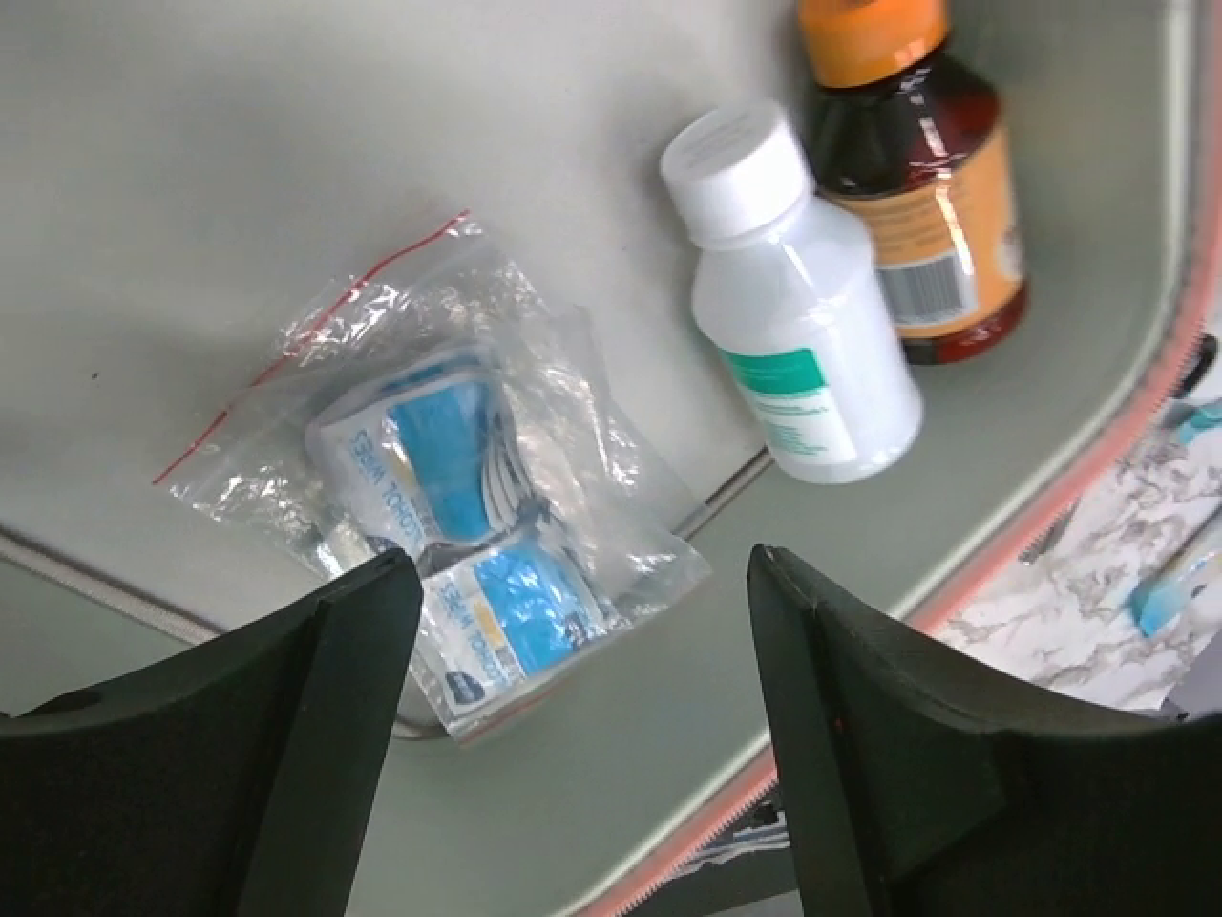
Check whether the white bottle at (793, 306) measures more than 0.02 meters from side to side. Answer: Yes.
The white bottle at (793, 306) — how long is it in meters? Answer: 0.10 meters.
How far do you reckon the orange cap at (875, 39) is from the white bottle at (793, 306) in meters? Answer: 0.06 meters.
